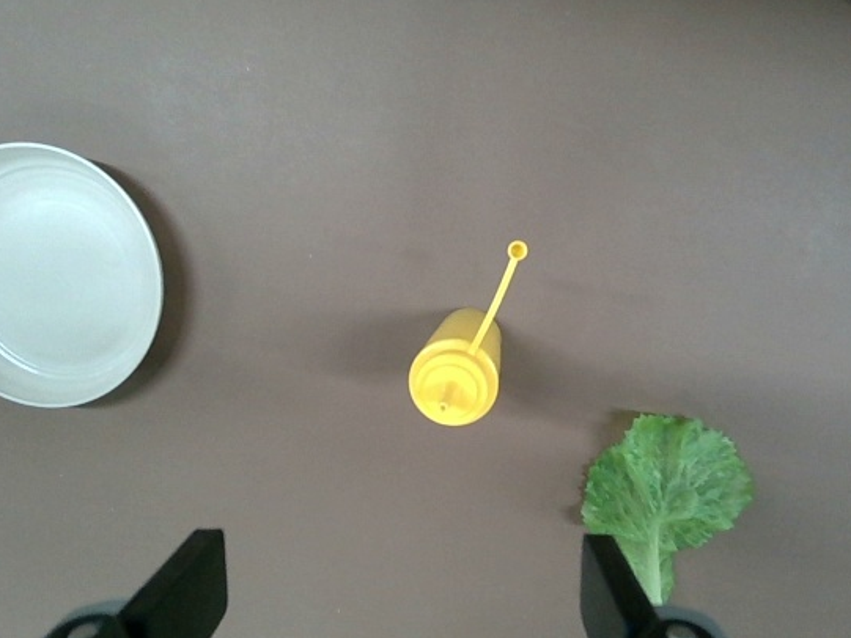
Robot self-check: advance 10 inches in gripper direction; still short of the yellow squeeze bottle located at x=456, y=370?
No.
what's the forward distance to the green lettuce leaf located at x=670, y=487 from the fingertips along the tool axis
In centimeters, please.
27.0 centimeters.
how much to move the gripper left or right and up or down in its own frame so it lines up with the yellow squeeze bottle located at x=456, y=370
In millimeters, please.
Right: 16 millimeters, up: 21 millimeters.
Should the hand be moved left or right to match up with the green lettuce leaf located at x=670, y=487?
Right.
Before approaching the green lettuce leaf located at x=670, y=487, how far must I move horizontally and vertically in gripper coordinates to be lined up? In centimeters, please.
Right: 17.6 centimeters, down: 9.1 centimeters.
